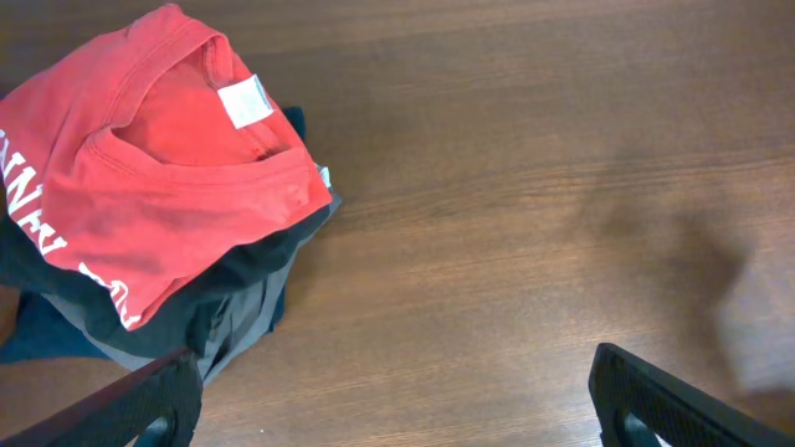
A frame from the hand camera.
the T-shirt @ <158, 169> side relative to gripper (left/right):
left
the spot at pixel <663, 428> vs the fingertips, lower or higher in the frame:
lower
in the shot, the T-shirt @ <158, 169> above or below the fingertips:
above
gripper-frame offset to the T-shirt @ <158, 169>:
left: 179 mm, down: 23 mm and forward: 215 mm
